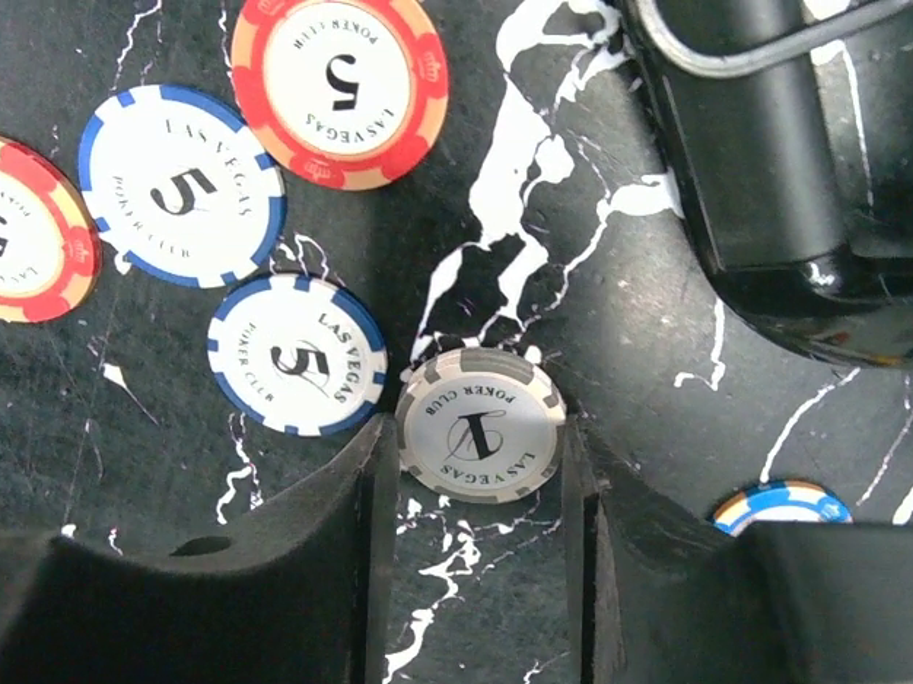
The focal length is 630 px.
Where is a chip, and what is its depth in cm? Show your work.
Pixel: (339, 66)
Edges: (237, 94), (447, 94)
Size in the image = 447 - 237 = 210 px
Real size: about 3.9 cm
Distance = focal length * real size / size in the image = 630 * 3.9 / 210 = 11.7 cm
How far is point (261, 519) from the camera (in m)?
0.086
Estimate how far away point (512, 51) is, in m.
0.116
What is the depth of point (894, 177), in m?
0.126
